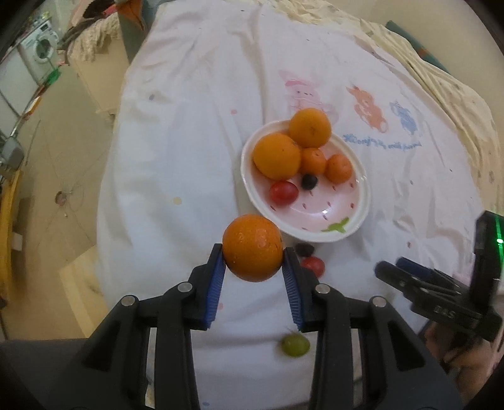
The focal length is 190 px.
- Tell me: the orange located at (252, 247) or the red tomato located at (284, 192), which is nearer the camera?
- The orange.
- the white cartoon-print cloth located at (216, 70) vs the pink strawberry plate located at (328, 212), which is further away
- The white cartoon-print cloth.
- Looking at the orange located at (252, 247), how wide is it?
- Approx. 3.5 centimeters.
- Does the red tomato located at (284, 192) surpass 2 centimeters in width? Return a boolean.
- True
